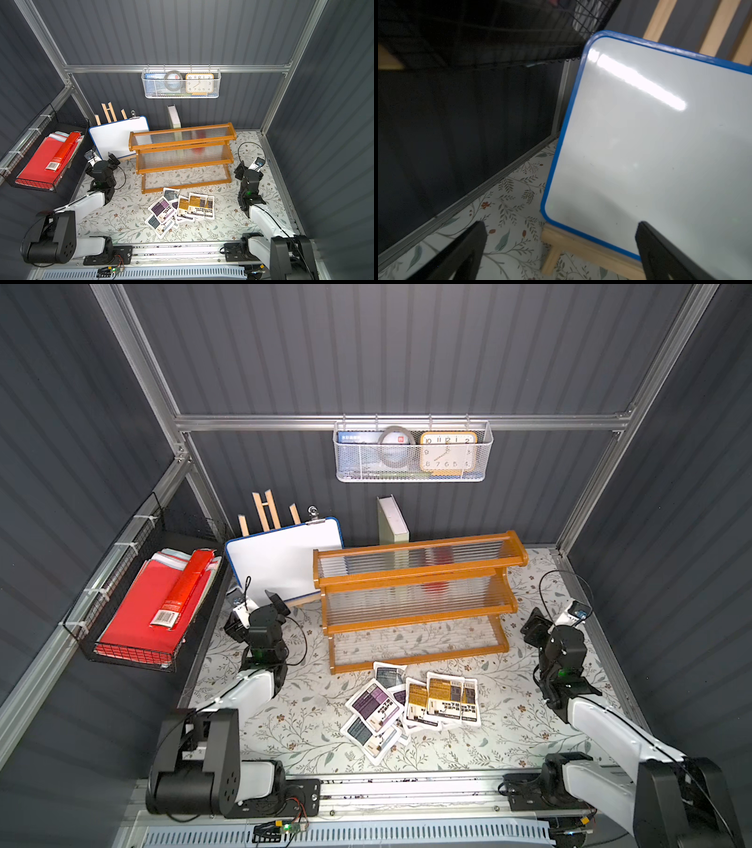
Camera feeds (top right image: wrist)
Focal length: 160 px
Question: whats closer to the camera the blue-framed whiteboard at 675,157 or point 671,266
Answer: point 671,266

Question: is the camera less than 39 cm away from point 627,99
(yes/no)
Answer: yes

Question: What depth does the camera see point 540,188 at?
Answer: 33.2 cm

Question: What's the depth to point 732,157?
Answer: 15.2 cm

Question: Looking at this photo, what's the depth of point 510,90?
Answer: 31.2 cm

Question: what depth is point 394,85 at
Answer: 17.1 cm

